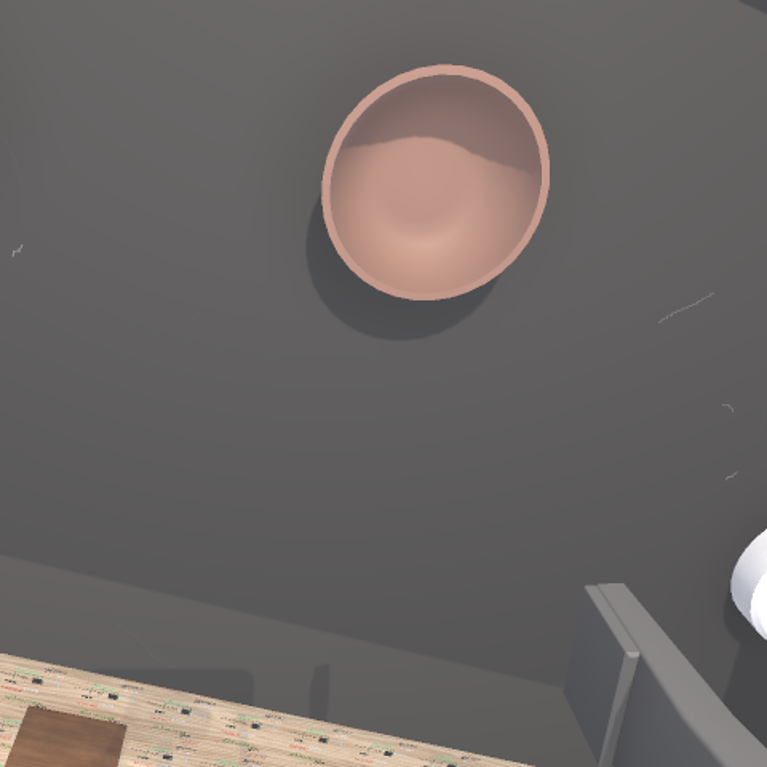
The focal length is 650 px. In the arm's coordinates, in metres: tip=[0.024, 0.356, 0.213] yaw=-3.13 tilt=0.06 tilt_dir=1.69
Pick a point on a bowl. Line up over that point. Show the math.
Bowl: pixel (435, 182)
Going straight down, the gripper lands at: (276, 288)
Offset right in the image ≈ 0.066 m
Offset up in the image ≈ 0.043 m
Image right, in the arm's axes = (cos(yaw), sin(yaw)) = (cos(-3.13), sin(-3.13)) = (-1.000, -0.012)
Image up, in the arm's axes = (-sin(yaw), cos(yaw)) = (0.012, -1.000)
Move = offset right × image right + offset up × image up = 0.066 × (-1.000, -0.012) + 0.043 × (0.012, -1.000) = (-0.065, -0.044) m
Goal = tip + move = (0.024, 0.356) + (-0.065, -0.044) = (-0.041, 0.312) m
Length of the move = √((-0.065)² + (-0.044)²) = 0.078 m
Lined up to begin with (within 0.02 m)? 0.078 ≥ 0.02, so no
